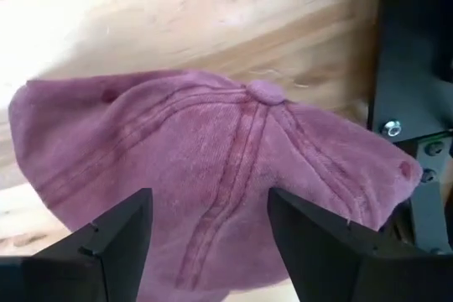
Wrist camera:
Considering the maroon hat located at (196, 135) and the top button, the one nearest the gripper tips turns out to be the maroon hat.
